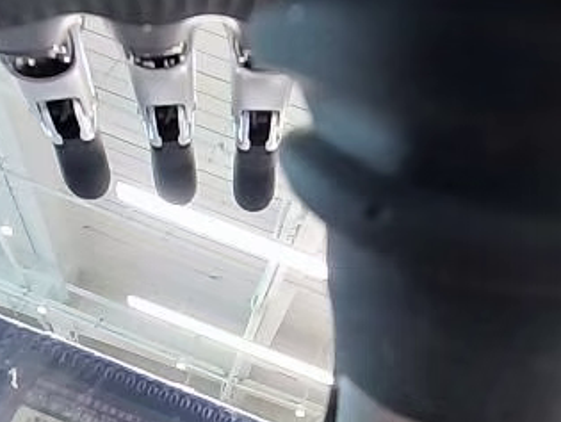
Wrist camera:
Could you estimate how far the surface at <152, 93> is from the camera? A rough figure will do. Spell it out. six inches
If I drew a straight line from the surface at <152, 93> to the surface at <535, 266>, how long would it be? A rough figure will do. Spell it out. five inches
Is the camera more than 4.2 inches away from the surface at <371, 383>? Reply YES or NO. NO
